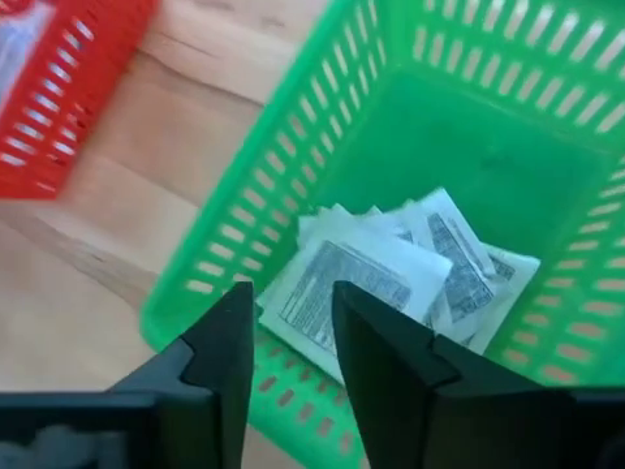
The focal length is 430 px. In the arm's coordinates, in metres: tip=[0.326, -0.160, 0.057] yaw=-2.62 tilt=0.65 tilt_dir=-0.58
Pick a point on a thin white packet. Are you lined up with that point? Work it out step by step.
Thin white packet: pixel (361, 255)
Where the gripper would land if lowered straight down: (334, 311)
Gap right in the picture ≈ 0.011 m
Gap up in the picture ≈ 0.019 m
Picture right, in the arm's axes = (cos(yaw), sin(yaw)) = (cos(-2.62), sin(-2.62)) = (-0.867, -0.498)
Picture up, in the arm's axes = (-sin(yaw), cos(yaw)) = (0.498, -0.867)
Move = gap right × picture right + gap up × picture up = 0.011 × (-0.867, -0.498) + 0.019 × (0.498, -0.867) = (0.000, -0.022) m
Target = tip + move = (0.326, -0.160) + (0.000, -0.022) = (0.326, -0.182) m
Distance to move = √(0.000² + (-0.022)²) = 0.022 m
Lined up (within 0.02 m)? 0.022 ≥ 0.02, so no
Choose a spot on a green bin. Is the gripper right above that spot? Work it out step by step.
Green bin: pixel (503, 99)
Where the gripper would land if lowered straight down: (334, 311)
Gap right in the picture ≈ 0.065 m
Gap up in the picture ≈ 0.078 m
Picture right, in the arm's axes = (cos(yaw), sin(yaw)) = (cos(-2.62), sin(-2.62)) = (-0.867, -0.498)
Picture up, in the arm's axes = (-sin(yaw), cos(yaw)) = (0.498, -0.867)
Move = gap right × picture right + gap up × picture up = 0.065 × (-0.867, -0.498) + 0.078 × (0.498, -0.867) = (-0.018, -0.100) m
Target = tip + move = (0.326, -0.160) + (-0.018, -0.100) = (0.308, -0.260) m
Distance to move = √((-0.018)² + (-0.100)²) = 0.102 m
Lined up (within 0.02 m)? 0.102 ≥ 0.02, so no
